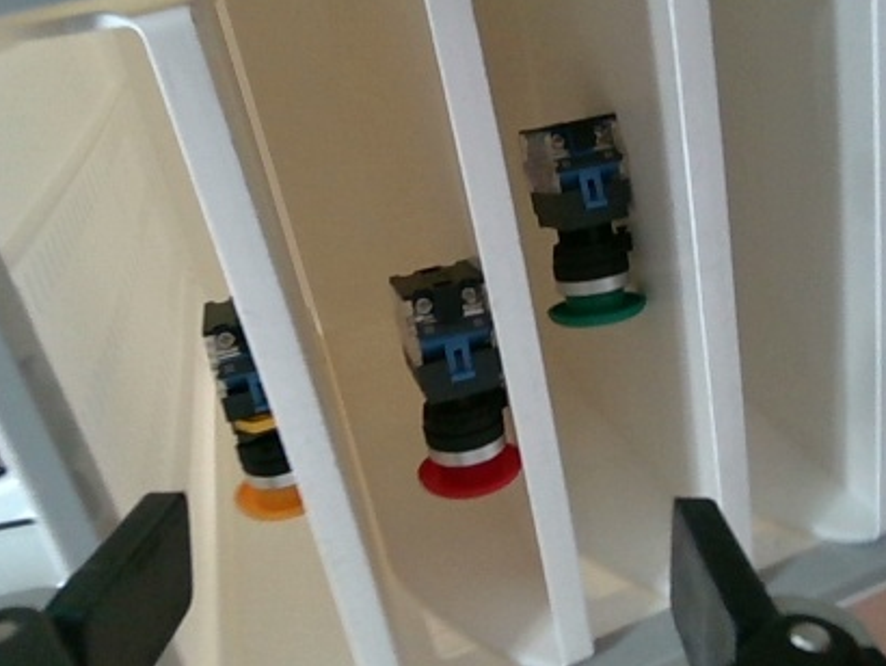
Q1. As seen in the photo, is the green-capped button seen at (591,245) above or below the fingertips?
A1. In the photo, the green-capped button seen at (591,245) is above the fingertips.

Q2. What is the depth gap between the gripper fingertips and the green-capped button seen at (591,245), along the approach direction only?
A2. The fingertips would draw level with the green-capped button seen at (591,245) after a forward move of 15.9cm.

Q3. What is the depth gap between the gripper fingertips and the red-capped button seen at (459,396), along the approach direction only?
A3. The fingertips would draw level with the red-capped button seen at (459,396) after a forward move of 12.0cm.

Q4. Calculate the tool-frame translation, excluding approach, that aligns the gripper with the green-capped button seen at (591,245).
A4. To center the green-capped button seen at (591,245) on the tool axis, the gripper moves 5.1cm to the right and 4.2cm up.

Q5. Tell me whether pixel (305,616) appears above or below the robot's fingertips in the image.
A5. In the image, pixel (305,616) is below the robot's fingertips.

